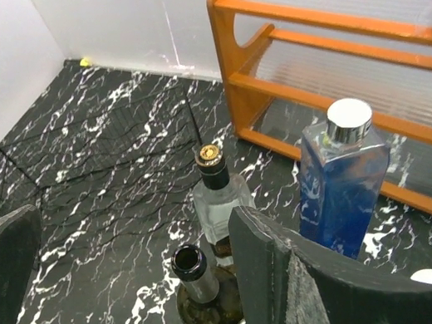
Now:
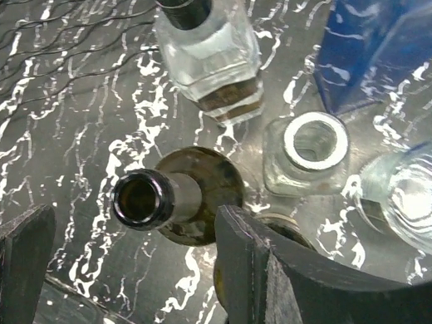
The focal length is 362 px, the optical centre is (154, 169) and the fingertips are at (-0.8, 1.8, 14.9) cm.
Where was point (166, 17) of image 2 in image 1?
[202, 182]
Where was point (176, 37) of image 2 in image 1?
[206, 197]
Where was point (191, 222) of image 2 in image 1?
[208, 307]
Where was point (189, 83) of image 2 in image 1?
[212, 228]
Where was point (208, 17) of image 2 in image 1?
[226, 186]
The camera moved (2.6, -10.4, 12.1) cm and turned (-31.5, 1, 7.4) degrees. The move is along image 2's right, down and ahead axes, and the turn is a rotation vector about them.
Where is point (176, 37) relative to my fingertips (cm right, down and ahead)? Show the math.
Match in image 1: (206, 197)
Lens distortion: small
Corrected for the turn = (206, 197) rotated by (31.5, -1, -7.4) degrees = (195, -23)
Parallax in y = -23 − 37 = -60 px
Pixels from centre = -23 − 169 = -192 px
Depth = (focal length × move down − pixels from centre × move ahead) / parallax = (362 × (-10.4) − (-192) × 12.1) / (-60) = (-3764.8 − (-2323.2)) / (-60) = -1441.6 / (-60) = 24.0 cm
Right of the camera = (x − centre x) × depth / focal length = (176 − 154) × 24.0 / 362 = 1.5 cm
Down from the camera = (y − centre y) × depth / focal length = (37 − 169) × 24.0 / 362 = -8.8 cm
From the fingertips = (right, down, depth) − fingertips = (1.5, -8.8, 24.0) − (-0.8, 1.8, 14.9) = (2.3, -10.6, 9.1) cm
Would closing now pinch that exact spot? no
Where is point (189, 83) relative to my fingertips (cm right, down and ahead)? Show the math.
Match in image 1: (212, 228)
Lens distortion: small
Corrected for the turn = (212, 228) rotated by (31.5, -1, -7.4) degrees = (203, 13)
Parallax in y = 13 − 83 = -70 px
Pixels from centre = 13 − 169 = -156 px
Depth = (focal length × move down − pixels from centre × move ahead) / parallax = (362 × (-10.4) − (-156) × 12.1) / (-70) = (-3764.8 − (-1887.6)) / (-70) = -1877.2 / (-70) = 26.8 cm
Right of the camera = (x − centre x) × depth / focal length = (189 − 154) × 26.8 / 362 = 2.6 cm
Down from the camera = (y − centre y) × depth / focal length = (83 − 169) × 26.8 / 362 = -6.4 cm
From the fingertips = (right, down, depth) − fingertips = (2.6, -6.4, 26.8) − (-0.8, 1.8, 14.9) = (3.4, -8.2, 11.9) cm
Would closing now pinch that exact spot? no
